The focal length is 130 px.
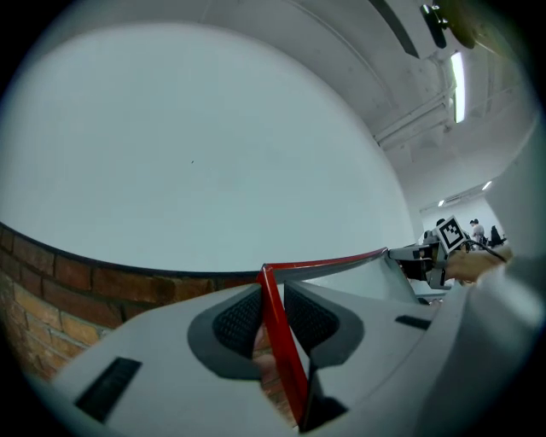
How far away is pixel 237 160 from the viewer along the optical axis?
150 millimetres

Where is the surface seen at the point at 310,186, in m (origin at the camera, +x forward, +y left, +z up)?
(0.211, -0.064, 0.055)

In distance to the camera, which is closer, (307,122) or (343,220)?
(343,220)

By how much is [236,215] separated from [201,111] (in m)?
0.166

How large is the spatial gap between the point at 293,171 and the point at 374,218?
13.49 inches

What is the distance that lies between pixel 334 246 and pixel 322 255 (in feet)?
0.132

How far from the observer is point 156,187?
9.6cm

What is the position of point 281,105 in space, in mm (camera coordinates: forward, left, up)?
(251, -21, 274)

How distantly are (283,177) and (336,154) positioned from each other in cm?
24.3

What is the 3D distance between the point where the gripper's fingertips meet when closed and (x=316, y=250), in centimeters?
8.7

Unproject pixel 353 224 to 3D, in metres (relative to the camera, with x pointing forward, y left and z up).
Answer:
(0.261, -0.180, -0.014)

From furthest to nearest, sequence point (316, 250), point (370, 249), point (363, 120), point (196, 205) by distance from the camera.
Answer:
point (363, 120)
point (370, 249)
point (316, 250)
point (196, 205)

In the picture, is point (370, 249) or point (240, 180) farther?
point (370, 249)

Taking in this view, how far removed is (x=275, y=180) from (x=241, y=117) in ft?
0.409

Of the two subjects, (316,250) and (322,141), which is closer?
(316,250)

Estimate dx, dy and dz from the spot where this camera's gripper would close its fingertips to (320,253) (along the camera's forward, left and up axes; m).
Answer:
(0.072, -0.062, 0.002)

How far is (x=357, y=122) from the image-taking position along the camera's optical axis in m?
0.913

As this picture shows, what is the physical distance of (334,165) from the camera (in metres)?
0.289

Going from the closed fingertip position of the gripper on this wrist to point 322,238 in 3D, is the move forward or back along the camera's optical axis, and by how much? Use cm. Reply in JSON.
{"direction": "forward", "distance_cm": 8.2}

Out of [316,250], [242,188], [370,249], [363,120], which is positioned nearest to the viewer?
[242,188]

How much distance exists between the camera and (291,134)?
0.229 m

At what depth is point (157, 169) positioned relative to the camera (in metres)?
0.099

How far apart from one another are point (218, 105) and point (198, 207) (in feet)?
0.583

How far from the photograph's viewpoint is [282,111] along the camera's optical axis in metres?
0.243

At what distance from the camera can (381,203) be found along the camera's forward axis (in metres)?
0.469

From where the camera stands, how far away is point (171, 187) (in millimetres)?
104

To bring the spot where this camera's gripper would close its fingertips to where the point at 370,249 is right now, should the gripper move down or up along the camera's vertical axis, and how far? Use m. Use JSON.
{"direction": "down", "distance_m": 0.028}
